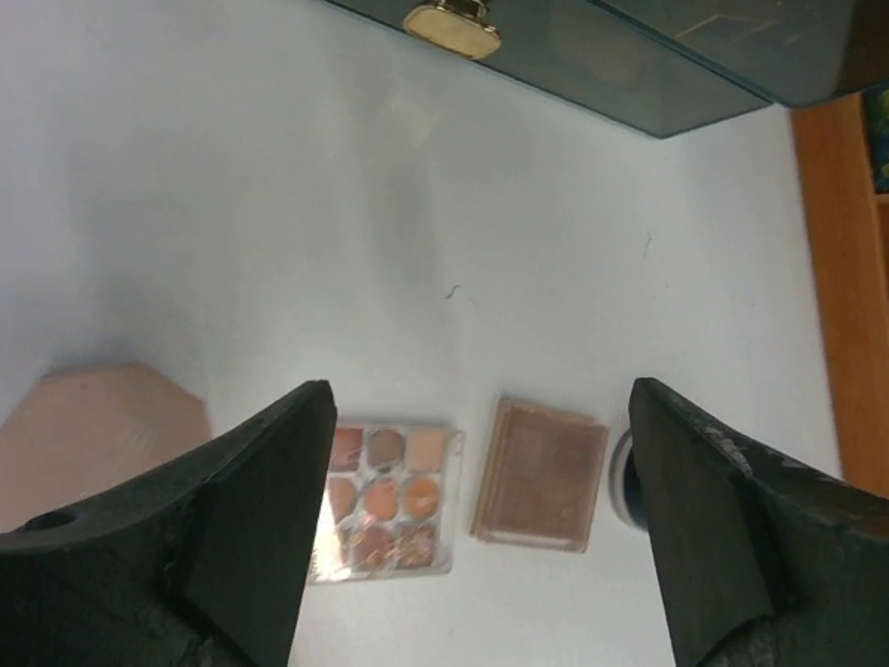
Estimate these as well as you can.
**Question:** If this photo were rotated 90 degrees clockwise, would the multi-pan palette at pixel (384, 496) be below or above the pink compact?
**Answer:** below

**Question:** If this camera image were flipped horizontally twice, which side of the brown palette at pixel (543, 473) would the pink compact be on: right or left?
**Answer:** left

**Question:** Would pushing the brown palette at pixel (543, 473) to the left, as seen from the camera, move it toward the multi-pan palette at pixel (384, 496)?
**Answer:** yes

**Question:** Would a student be correct in claiming the camera is closer to the brown palette at pixel (543, 473) than to the pink compact?
**Answer:** no

